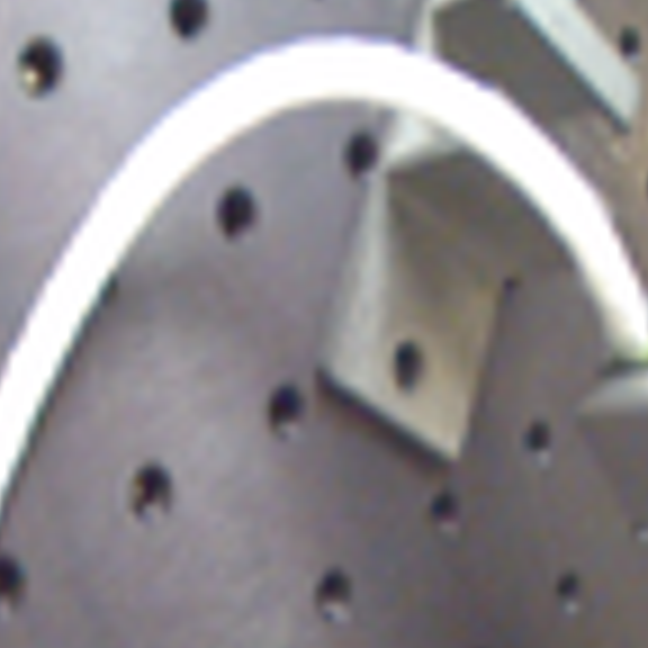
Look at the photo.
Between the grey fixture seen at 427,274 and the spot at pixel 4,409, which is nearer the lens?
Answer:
the spot at pixel 4,409
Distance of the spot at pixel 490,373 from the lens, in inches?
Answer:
roughly 6.8 inches
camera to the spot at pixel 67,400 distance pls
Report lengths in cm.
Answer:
roughly 13.2 centimeters
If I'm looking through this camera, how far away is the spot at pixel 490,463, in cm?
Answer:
roughly 17.2 centimeters
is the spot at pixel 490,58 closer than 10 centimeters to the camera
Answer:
no
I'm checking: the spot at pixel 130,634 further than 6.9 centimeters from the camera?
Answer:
yes
